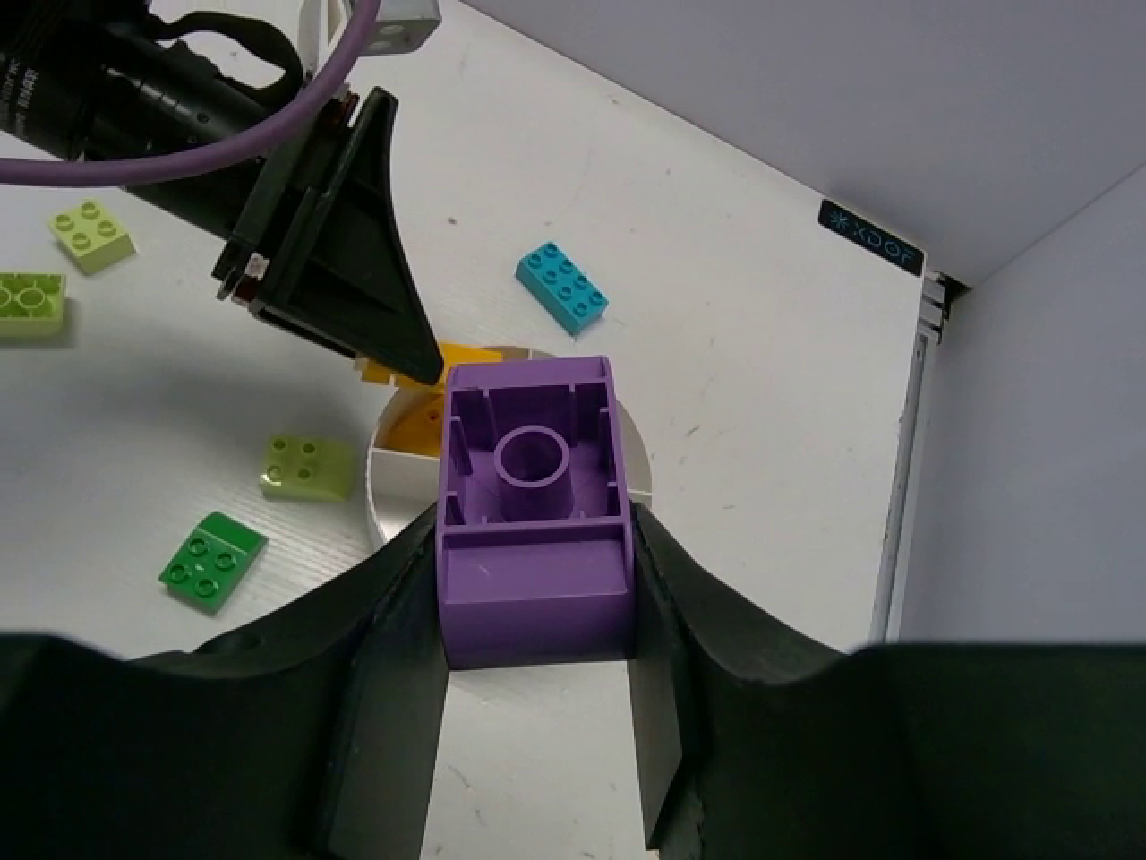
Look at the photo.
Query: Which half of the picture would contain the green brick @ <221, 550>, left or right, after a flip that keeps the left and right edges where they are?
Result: left
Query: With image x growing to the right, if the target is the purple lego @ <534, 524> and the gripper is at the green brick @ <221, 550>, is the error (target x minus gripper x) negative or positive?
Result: positive
